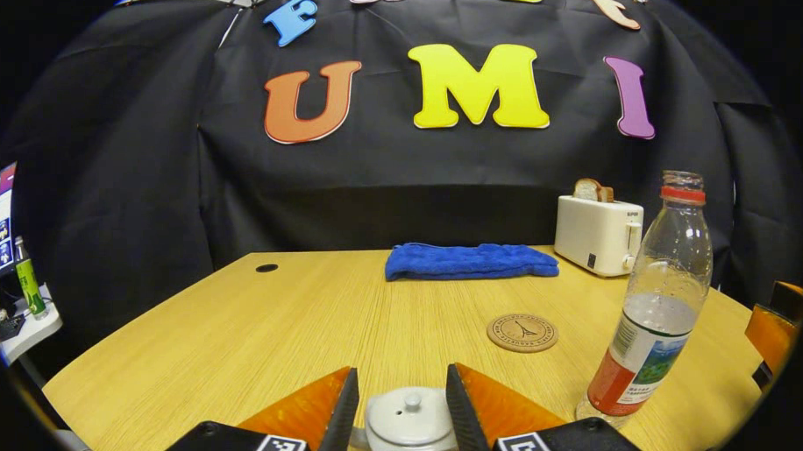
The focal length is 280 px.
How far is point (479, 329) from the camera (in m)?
0.324
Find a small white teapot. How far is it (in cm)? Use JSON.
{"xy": [410, 431], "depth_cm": 10.8}
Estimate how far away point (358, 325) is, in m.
0.347
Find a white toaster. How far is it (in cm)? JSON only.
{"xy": [599, 234], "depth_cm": 42.7}
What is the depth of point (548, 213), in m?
0.613
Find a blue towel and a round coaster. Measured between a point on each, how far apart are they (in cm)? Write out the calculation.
Blue towel: at (469, 260), depth ≈ 51.9 cm
Round coaster: at (522, 332), depth ≈ 29.9 cm
Difference in the image plane ≈ 9.6 cm
Depth difference = 51.9 − 29.9 = 22.0 cm
Straight-line distance = √(difference in the image plane² + depth difference²) = √(9.6² + 22.0²) = 24.0 cm
